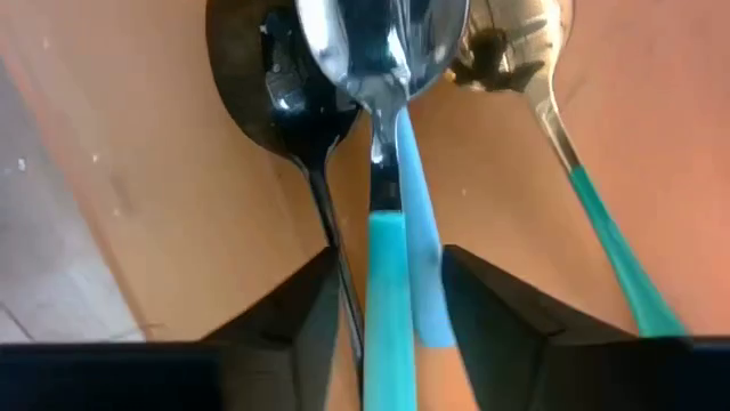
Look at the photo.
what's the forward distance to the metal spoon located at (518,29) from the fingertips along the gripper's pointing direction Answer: 1.5cm forward.
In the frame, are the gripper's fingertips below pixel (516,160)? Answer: Yes.
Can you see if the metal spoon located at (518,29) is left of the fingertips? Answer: no
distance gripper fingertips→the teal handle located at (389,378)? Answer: 3.0cm, roughly.
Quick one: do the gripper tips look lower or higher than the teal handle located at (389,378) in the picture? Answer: In the picture, the gripper tips appear higher than the teal handle located at (389,378).
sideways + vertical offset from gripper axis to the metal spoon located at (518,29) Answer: Go 3.2cm right and 6.5cm up.
